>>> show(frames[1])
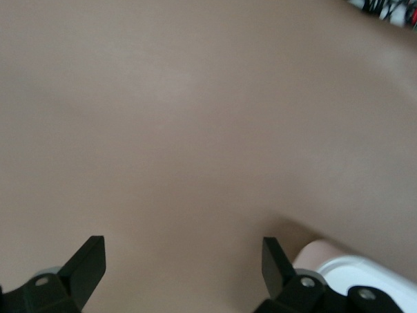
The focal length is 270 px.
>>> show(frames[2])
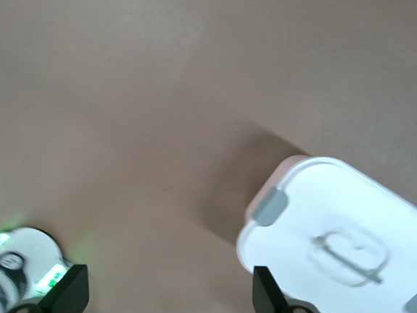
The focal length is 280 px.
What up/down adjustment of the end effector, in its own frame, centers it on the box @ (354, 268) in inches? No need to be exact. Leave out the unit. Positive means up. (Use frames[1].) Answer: -6
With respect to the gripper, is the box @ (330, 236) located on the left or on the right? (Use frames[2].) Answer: right
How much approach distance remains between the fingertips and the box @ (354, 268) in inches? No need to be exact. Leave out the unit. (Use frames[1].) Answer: 10
